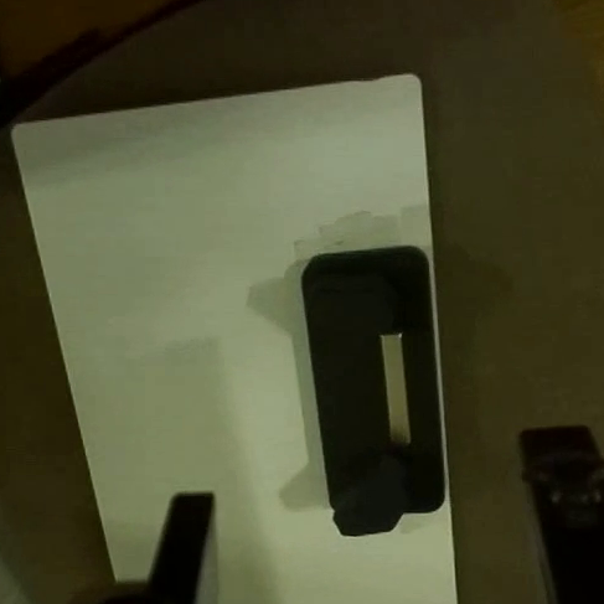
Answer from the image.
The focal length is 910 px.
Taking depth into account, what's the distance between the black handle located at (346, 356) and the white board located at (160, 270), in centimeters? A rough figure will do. 10
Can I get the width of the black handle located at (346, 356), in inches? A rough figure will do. 2
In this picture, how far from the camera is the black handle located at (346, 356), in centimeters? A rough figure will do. 44
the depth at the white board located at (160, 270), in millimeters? 450
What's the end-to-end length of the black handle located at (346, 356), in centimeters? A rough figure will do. 13
